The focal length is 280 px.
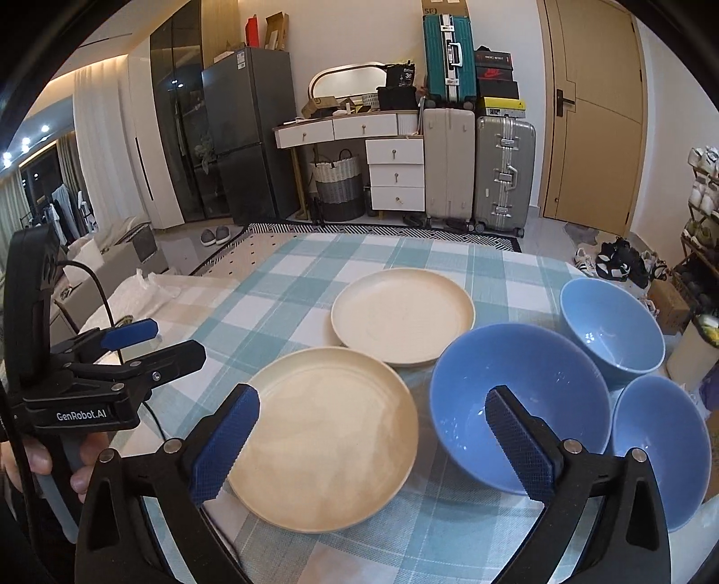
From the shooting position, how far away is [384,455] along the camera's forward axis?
0.227 metres

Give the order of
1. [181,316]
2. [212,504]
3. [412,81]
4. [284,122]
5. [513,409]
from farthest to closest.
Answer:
[284,122]
[412,81]
[181,316]
[212,504]
[513,409]

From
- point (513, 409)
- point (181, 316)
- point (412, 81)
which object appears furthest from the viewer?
point (412, 81)

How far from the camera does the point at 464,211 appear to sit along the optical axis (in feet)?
5.059

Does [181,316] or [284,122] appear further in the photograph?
[284,122]

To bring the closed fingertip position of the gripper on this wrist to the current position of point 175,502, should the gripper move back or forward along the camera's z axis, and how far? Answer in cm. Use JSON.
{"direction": "back", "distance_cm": 8.9}

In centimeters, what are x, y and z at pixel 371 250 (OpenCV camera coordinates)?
(-0.4, -12.6, 55.8)

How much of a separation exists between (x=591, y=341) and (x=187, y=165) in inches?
113.83

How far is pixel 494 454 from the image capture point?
21.3cm

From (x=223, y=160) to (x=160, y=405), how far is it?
207.3cm

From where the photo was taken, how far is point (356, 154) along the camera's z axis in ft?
6.084

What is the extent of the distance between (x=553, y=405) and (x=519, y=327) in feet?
0.290

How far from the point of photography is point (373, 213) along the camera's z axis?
6.070ft

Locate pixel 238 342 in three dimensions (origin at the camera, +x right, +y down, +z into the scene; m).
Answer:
(-0.203, 0.046, 0.377)

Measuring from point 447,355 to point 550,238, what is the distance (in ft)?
5.816

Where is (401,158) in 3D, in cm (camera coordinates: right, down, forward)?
(16.4, -90.6, 144.1)

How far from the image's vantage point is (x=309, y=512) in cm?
18.7

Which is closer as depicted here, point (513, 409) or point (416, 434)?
point (513, 409)

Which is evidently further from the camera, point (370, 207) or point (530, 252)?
point (370, 207)

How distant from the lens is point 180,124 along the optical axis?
1.544 meters

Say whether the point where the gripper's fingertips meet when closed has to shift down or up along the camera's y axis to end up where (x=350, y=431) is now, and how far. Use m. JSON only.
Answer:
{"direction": "down", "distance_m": 0.081}

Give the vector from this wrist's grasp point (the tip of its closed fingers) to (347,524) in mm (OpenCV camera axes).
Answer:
(-20, 121, 29)

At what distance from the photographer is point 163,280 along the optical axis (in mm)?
745

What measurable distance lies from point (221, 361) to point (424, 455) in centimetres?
29.7

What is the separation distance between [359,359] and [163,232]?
3.454 meters

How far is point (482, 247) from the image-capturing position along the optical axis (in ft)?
1.744

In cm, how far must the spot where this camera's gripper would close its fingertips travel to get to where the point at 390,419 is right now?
14.4
